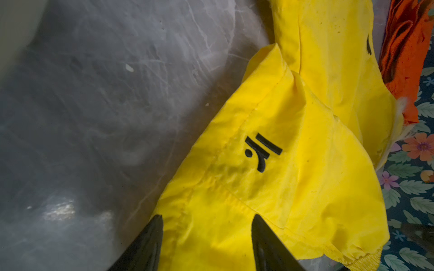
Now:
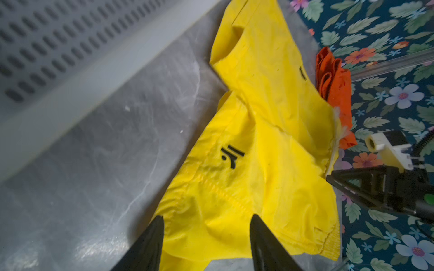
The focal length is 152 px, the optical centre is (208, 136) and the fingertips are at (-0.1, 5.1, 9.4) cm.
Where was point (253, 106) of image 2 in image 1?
[305, 74]
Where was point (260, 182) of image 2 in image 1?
[293, 185]
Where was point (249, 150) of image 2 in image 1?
[289, 146]
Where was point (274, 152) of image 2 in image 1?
[321, 144]
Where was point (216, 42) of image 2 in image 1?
out of view
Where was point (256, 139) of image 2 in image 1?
[301, 129]
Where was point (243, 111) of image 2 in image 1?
[287, 80]
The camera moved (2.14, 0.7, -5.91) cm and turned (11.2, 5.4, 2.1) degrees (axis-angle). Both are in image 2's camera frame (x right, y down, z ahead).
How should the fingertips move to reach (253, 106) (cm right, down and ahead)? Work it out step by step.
Match in image 1: (305, 74)
Lens distortion: small
Corrected for the turn = (305, 74) rotated by (-11.2, -5.4, -2.1) degrees = (280, 106)
Parallax in x = 280 - 253 = 27 px
Pixels from centre = 280 - 208 = 72 px
Depth = (focal length × move right - pixels from centre × move ahead) / parallax = (152 × 2.14 - 72 × (-5.91)) / 27 = (325.28 - (-425.52)) / 27 = 750.8 / 27 = 27.8 cm
Right of the camera ≈ 8.3 cm
Down from the camera ≈ -5.2 cm
Offset = (right, down, depth) - fingertips = (8.3, -5.2, 27.8) - (-0.1, 5.1, 9.4) = (8.4, -10.3, 18.4) cm
Between the fingers? no
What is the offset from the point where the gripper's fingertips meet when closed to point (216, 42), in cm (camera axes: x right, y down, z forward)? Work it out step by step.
Match in image 1: out of view, so can't triangulate
Estimated depth ≈ 23.4 cm
Right of the camera ≈ 1.3 cm
Down from the camera ≈ -13.7 cm
Offset = (right, down, depth) - fingertips = (1.3, -13.7, 23.4) - (-0.1, 5.1, 9.4) = (1.4, -18.8, 14.0) cm
Between the fingers? no
